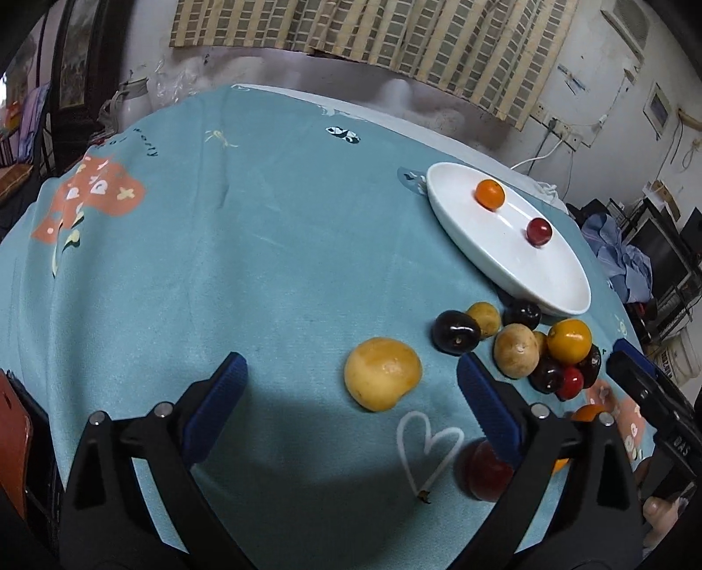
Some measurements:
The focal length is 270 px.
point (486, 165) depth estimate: 499 mm.
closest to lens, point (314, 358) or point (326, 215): Point (314, 358).
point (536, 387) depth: 162 mm.
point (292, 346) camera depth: 142 mm.
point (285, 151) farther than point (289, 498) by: 193 mm.
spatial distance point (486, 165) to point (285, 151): 442 mm.
